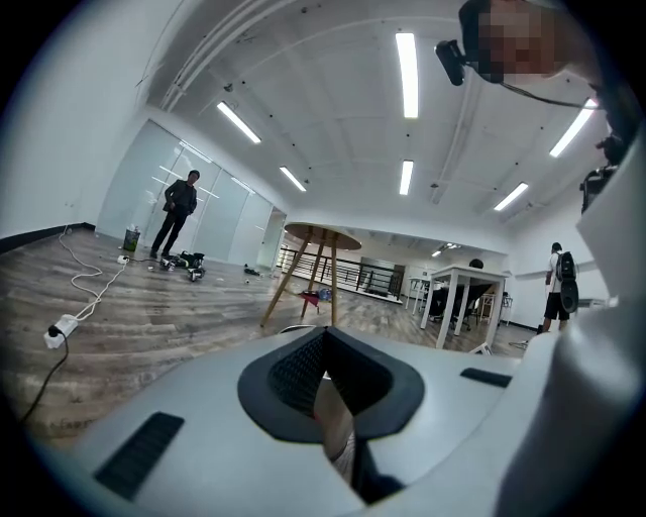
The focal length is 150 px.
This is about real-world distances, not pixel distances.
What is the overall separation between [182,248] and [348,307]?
388.2 cm

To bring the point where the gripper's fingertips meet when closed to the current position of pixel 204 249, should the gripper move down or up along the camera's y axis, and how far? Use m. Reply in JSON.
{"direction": "up", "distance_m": 0.209}

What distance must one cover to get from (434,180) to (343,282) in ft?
14.250

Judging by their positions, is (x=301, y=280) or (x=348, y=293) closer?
(x=348, y=293)

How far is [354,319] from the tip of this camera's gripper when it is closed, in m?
1.732

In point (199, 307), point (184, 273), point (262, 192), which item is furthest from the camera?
point (262, 192)

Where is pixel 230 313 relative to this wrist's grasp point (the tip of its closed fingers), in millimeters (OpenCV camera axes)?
(-667, 358, 841)

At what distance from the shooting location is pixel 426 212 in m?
4.312

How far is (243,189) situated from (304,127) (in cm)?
244.7

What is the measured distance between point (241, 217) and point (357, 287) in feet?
13.996

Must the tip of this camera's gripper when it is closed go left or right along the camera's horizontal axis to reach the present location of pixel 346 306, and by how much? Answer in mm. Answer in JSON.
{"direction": "right", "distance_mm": 368}

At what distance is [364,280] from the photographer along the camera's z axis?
525.0cm

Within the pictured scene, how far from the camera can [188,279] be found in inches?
51.68

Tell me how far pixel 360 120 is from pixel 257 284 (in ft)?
12.873

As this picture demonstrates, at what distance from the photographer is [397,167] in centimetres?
363.5

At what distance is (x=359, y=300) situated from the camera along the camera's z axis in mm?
3382

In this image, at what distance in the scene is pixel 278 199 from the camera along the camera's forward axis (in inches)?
214.17

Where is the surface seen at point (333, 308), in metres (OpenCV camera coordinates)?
(0.070, 0.351, 0.981)

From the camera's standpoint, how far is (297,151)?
13.556 feet

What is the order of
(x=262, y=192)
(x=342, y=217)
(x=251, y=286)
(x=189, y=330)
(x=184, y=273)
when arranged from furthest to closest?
(x=342, y=217)
(x=262, y=192)
(x=251, y=286)
(x=184, y=273)
(x=189, y=330)

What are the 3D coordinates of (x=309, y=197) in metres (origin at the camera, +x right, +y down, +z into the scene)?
(-0.570, -2.436, 6.071)

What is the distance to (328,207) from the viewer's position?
5659mm

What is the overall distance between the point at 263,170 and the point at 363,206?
364.3cm

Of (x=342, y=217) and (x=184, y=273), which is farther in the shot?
(x=342, y=217)

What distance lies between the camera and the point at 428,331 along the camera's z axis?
5.278 feet

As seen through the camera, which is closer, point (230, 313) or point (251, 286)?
point (230, 313)

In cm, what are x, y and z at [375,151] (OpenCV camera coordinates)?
(137.4, -270.8, 339.2)
